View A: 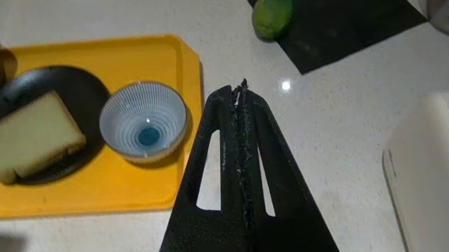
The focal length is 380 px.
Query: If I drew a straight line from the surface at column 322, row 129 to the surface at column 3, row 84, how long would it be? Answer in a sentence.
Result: The straight-line distance between the surface at column 322, row 129 and the surface at column 3, row 84 is 0.507 m.
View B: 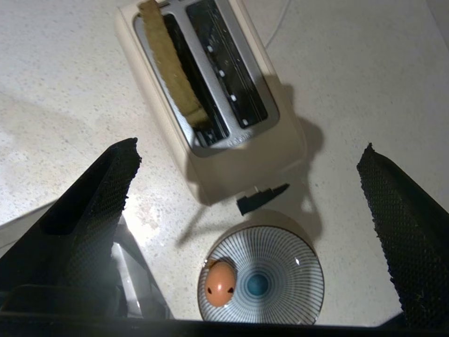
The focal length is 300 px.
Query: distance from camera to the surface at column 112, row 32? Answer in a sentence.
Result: The surface at column 112, row 32 appears at a camera distance of 0.436 m.
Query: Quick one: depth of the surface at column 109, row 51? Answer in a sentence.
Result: The surface at column 109, row 51 has a depth from the camera of 0.435 m.
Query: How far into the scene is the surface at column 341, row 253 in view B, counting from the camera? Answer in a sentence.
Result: The depth of the surface at column 341, row 253 in view B is 0.474 m.
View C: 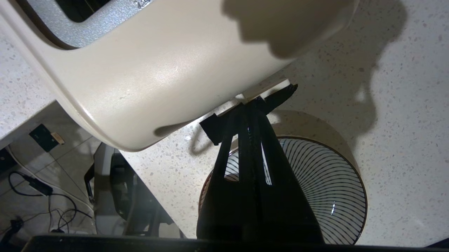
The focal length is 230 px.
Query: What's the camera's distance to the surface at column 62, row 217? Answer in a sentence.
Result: The surface at column 62, row 217 lies at roughly 1.278 m from the camera.
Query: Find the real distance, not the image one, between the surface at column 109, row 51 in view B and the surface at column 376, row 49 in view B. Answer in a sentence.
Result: The surface at column 376, row 49 in view B lies at a distance from the surface at column 109, row 51 in view B of about 0.419 m.
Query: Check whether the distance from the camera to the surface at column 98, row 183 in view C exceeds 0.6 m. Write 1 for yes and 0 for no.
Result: 1
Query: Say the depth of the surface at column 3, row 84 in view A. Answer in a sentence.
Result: The range from the camera to the surface at column 3, row 84 in view A is 0.593 m.
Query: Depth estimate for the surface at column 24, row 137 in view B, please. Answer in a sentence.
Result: From the lens, the surface at column 24, row 137 in view B is about 0.415 m away.
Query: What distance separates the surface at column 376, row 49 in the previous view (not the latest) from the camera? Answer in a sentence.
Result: The z-distance from the camera to the surface at column 376, row 49 in the previous view (not the latest) is 0.495 m.
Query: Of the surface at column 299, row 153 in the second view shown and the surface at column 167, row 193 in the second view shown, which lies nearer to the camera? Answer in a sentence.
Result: The nearer to the camera, of the surface at column 299, row 153 in the second view shown and the surface at column 167, row 193 in the second view shown, is the surface at column 299, row 153 in the second view shown.
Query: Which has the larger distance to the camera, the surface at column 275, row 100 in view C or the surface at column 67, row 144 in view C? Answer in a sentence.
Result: Of the surface at column 275, row 100 in view C and the surface at column 67, row 144 in view C, the more remote from the camera is the surface at column 67, row 144 in view C.
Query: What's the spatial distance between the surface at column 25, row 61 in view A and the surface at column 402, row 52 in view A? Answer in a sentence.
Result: From the surface at column 25, row 61 in view A to the surface at column 402, row 52 in view A it is 0.626 m.
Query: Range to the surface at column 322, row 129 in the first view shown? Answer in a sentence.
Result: Measured from the camera, the surface at column 322, row 129 in the first view shown is 0.552 m away.
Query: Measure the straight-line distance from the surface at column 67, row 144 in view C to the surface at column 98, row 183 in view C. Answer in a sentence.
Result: As the crow flies, the surface at column 67, row 144 in view C to the surface at column 98, row 183 in view C is 0.382 m.
